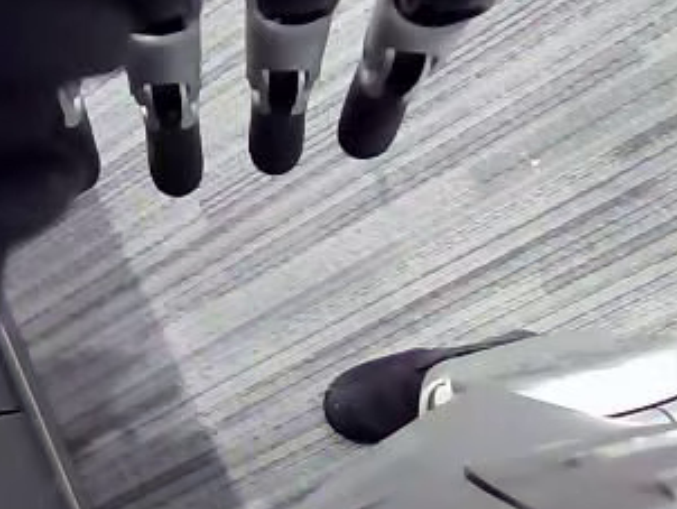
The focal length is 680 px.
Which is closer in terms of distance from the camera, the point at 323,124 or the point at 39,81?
the point at 39,81

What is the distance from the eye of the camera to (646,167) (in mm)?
643

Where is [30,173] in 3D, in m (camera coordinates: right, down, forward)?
(-0.028, -0.008, 0.058)

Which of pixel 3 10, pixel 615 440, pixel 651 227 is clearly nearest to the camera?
pixel 3 10

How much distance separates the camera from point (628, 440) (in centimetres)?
16.8

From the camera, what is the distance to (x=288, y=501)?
63.8cm

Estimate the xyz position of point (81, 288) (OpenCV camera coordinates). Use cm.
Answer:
(-27.0, 3.4, 67.9)

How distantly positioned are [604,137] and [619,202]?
5.7 centimetres

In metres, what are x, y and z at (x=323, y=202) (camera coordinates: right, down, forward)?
(-0.017, -0.049, 0.664)

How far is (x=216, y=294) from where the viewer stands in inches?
26.21

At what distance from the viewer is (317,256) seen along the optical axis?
660 mm

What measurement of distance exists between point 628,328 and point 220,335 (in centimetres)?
35.4

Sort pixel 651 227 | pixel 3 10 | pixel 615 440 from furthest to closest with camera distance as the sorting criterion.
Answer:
pixel 651 227
pixel 615 440
pixel 3 10

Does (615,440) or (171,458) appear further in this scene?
(171,458)

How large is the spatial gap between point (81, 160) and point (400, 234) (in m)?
0.591

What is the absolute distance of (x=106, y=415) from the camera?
0.663 metres

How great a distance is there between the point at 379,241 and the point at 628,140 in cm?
21.8

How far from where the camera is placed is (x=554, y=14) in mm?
663

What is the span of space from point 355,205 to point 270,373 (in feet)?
0.589

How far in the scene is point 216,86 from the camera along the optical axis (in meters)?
0.686

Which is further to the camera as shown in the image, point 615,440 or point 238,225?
point 238,225

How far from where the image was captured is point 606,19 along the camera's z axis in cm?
65.9

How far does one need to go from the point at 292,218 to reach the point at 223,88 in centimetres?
15.1
